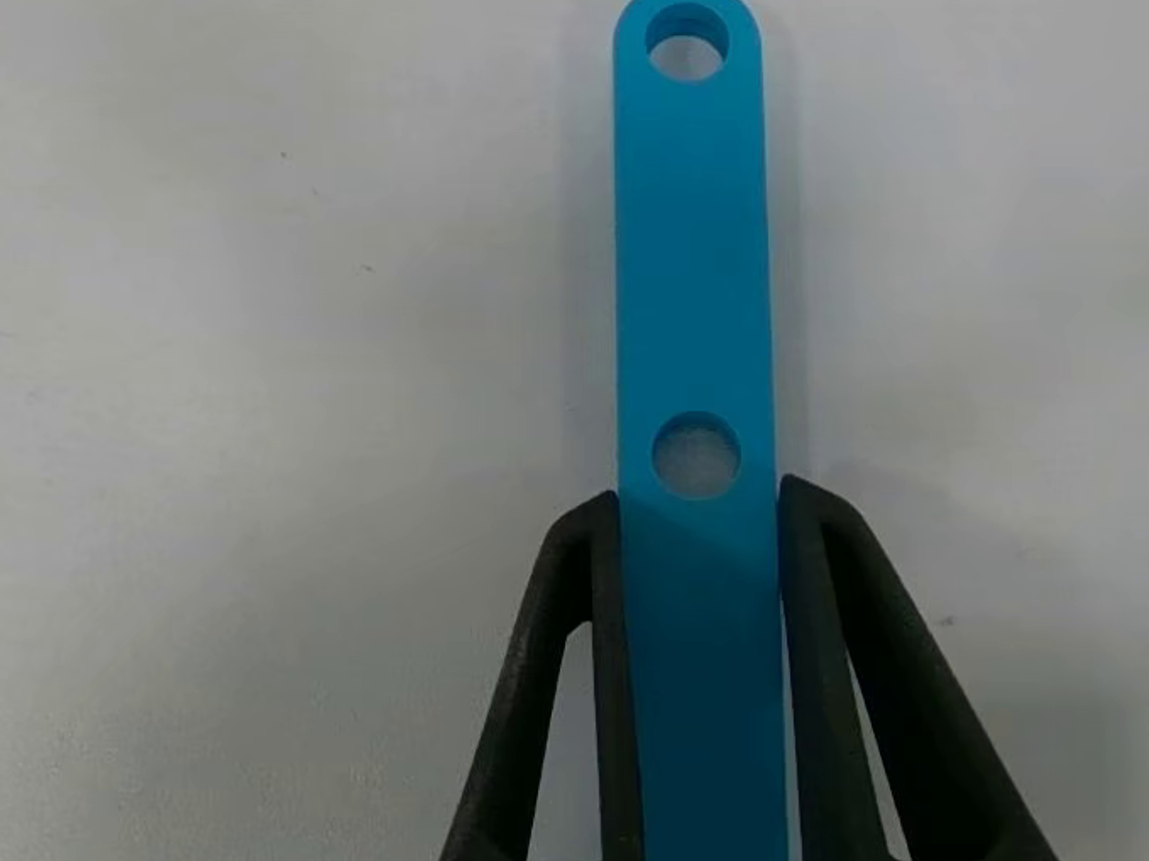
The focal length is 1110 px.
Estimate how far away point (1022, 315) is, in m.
0.14
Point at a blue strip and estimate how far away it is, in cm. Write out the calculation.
Position in the image: (698, 457)
Endpoints: (619, 491), (775, 486)
Apparent size = sqrt((775 - 619)**2 + (491 - 486)**2) = 156 px
Physical size ~ 1.8 cm
Depth = focal length * physical size / apparent size = 1110 * 1.8 / 156 = 12.8 cm
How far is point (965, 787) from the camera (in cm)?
9.3
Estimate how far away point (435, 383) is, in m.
0.13
